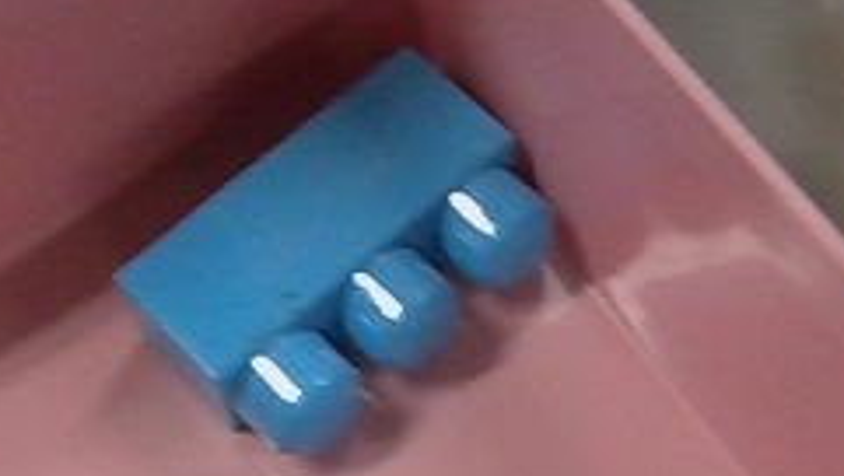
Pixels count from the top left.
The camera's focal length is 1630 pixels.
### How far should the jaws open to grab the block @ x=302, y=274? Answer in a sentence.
Edge to edge, the block @ x=302, y=274 spans 0.06m.

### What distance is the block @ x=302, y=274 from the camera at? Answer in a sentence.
The depth of the block @ x=302, y=274 is 0.38m.

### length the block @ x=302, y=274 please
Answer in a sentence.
Lengthwise, the block @ x=302, y=274 comes in at around 0.10m.

